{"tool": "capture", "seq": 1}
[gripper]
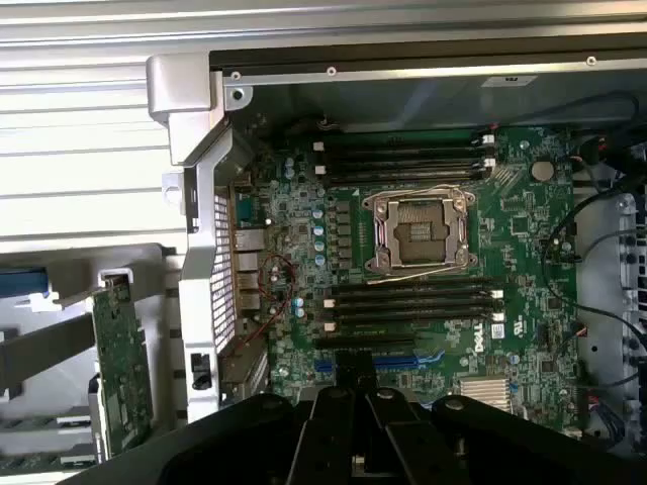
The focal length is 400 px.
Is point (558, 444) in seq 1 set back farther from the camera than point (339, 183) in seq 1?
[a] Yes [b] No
b
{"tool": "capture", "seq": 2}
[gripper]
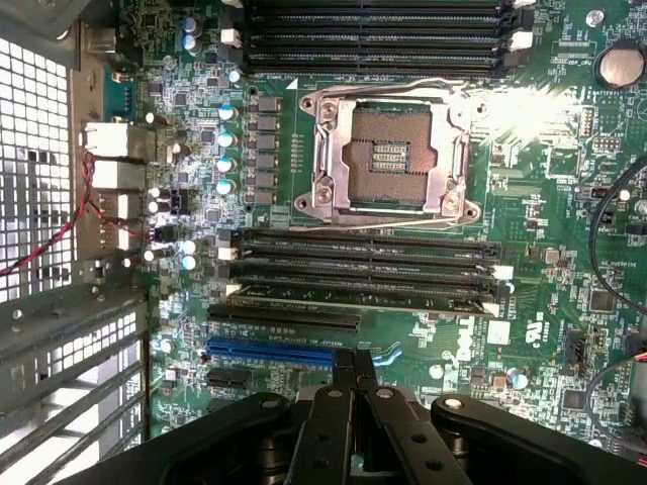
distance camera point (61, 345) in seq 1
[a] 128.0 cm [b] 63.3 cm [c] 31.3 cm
c
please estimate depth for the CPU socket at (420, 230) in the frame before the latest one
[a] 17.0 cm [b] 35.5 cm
b
